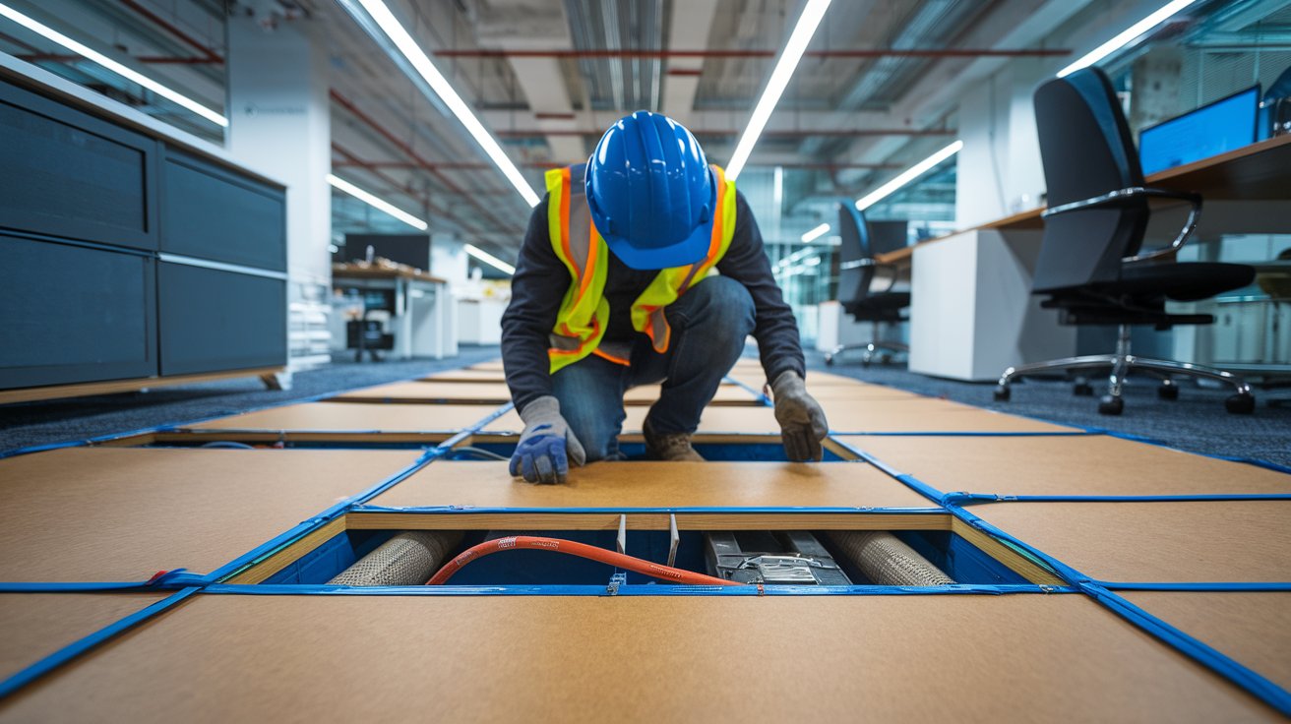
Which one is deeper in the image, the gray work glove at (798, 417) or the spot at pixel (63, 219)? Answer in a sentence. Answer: Of the spot at pixel (63, 219) and the gray work glove at (798, 417), the one farther from the camera is the spot at pixel (63, 219).
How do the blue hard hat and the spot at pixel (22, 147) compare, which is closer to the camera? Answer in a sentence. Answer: The nearer to the camera, of the blue hard hat and the spot at pixel (22, 147), is the blue hard hat.
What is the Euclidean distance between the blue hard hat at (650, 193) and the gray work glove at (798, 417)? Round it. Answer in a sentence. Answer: The 3D distance between the blue hard hat at (650, 193) and the gray work glove at (798, 417) comes to 0.5 m.
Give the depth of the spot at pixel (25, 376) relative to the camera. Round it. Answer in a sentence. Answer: From where the picture was taken, the spot at pixel (25, 376) is about 1.8 m away.
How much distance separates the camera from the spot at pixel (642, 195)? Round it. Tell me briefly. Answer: The depth of the spot at pixel (642, 195) is 1.1 m.
